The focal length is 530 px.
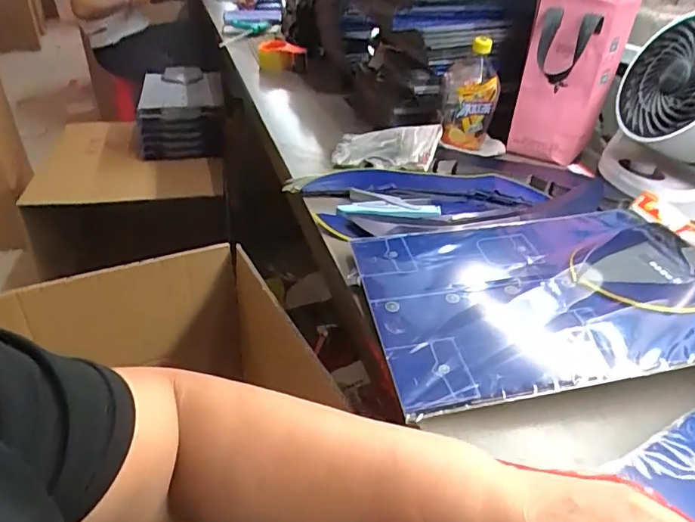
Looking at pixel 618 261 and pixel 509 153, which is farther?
pixel 509 153

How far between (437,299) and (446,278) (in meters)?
0.042

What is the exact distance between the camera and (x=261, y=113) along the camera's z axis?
1.246m

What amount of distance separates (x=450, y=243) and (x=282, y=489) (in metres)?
0.465

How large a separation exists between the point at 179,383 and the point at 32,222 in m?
1.786

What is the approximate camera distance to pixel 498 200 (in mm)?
840

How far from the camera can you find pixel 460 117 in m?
0.973

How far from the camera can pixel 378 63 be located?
3.847 ft

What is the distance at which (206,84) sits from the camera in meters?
2.333

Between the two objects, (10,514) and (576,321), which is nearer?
(10,514)

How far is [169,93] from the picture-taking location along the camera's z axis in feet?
6.860

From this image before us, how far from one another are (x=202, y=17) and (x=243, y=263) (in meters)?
2.138

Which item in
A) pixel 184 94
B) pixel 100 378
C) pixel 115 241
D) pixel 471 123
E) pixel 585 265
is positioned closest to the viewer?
pixel 100 378

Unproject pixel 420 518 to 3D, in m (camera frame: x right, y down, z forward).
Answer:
(0.041, 0.143, 0.293)

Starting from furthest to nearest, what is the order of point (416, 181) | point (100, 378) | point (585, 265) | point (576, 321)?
point (416, 181), point (585, 265), point (576, 321), point (100, 378)

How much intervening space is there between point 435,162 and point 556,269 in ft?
1.247

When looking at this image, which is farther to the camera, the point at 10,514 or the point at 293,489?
the point at 293,489

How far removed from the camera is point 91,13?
89.07 inches

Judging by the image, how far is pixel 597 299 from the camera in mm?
558

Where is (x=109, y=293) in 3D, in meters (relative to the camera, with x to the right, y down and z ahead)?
(-0.456, 0.062, 1.010)

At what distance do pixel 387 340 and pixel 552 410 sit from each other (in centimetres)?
18.9

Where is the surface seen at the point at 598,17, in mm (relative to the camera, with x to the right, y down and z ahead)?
(397, -385, 833)

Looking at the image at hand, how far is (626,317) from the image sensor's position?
548 mm
